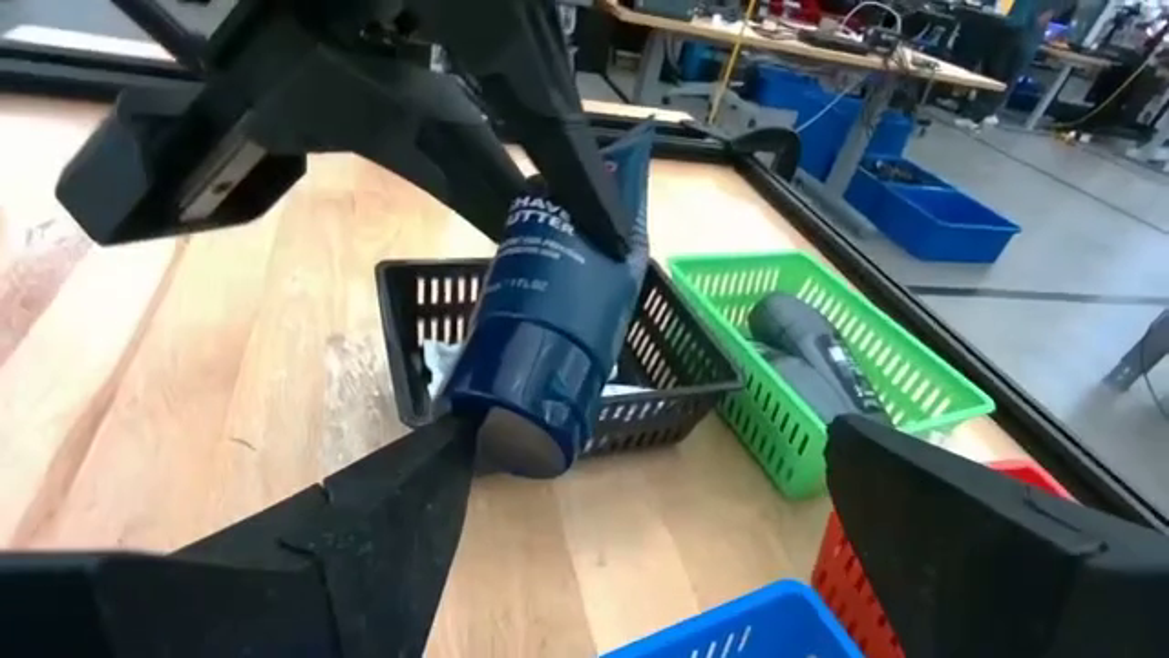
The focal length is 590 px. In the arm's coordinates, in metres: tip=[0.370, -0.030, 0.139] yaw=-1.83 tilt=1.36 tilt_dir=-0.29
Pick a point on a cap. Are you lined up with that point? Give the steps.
Cap: pixel (521, 392)
Where the gripper would land if lowered vertically: below the picture
Error right in the picture ≈ -0.023 m
Error up in the picture ≈ 0.002 m
Picture right, in the arm's axes = (cos(yaw), sin(yaw)) = (cos(-1.83), sin(-1.83)) = (-0.256, -0.967)
Picture up, in the arm's axes = (-sin(yaw), cos(yaw)) = (0.967, -0.256)
Move = error right · picture right + error up · picture up = -0.023 · (-0.256, -0.967) + 0.002 · (0.967, -0.256) = (0.008, 0.022) m
Target = tip + move = (0.370, -0.030) + (0.008, 0.022) = (0.378, -0.008) m
Length of the move = √(0.008² + 0.022²) = 0.023 m
Lined up (within 0.02 m)? 0.023 ≥ 0.02, so no
